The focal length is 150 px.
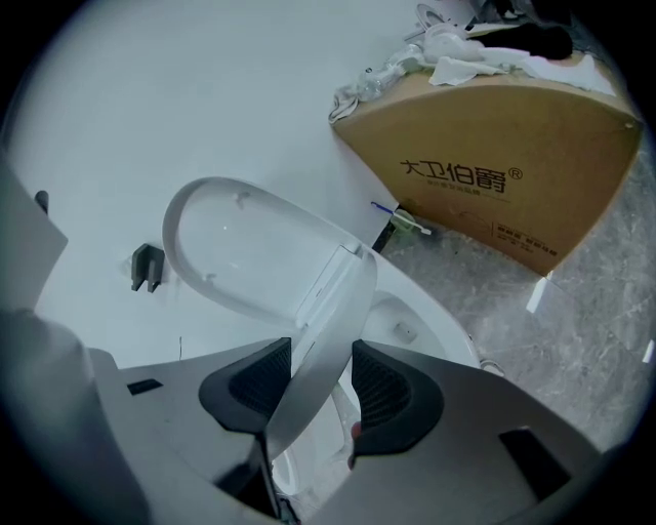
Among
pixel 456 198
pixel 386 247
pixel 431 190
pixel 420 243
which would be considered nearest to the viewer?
pixel 456 198

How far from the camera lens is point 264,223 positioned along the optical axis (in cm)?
37.8

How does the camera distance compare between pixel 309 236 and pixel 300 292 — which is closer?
pixel 309 236

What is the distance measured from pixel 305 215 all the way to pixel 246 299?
0.308 metres

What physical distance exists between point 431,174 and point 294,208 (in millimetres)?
432

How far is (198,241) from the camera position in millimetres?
343

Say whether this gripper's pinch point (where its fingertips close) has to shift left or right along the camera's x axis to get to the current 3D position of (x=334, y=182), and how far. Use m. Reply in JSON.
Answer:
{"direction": "right", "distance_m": 0.040}

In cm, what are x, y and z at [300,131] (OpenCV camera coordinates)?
(-9.1, -46.6, 44.7)

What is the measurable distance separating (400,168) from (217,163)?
2.016 feet

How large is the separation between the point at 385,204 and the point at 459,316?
0.623m

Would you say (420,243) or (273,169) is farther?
(420,243)

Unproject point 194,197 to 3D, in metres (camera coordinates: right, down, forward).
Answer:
(-0.320, -0.161, 0.291)

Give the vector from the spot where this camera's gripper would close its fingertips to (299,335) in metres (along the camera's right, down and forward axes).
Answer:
(-0.086, 0.197, 0.400)

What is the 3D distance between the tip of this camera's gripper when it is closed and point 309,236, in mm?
347

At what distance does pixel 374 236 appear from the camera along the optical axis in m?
0.807

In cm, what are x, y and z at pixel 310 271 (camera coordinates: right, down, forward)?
(-5.1, 2.3, 47.1)

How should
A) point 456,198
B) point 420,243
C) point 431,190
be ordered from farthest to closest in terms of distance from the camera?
point 420,243
point 431,190
point 456,198

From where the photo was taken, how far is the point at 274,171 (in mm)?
477

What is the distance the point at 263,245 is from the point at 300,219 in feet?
0.397

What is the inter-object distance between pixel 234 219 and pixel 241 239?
54 mm

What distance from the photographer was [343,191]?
0.621 meters

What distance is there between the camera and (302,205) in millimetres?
576

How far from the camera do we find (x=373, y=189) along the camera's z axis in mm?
678

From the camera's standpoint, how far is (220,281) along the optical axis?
15.63 inches

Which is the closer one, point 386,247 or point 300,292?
point 300,292

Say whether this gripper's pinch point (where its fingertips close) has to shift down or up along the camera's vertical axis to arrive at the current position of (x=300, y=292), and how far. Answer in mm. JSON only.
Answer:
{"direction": "down", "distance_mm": 40}

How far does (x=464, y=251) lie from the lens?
1.814 feet
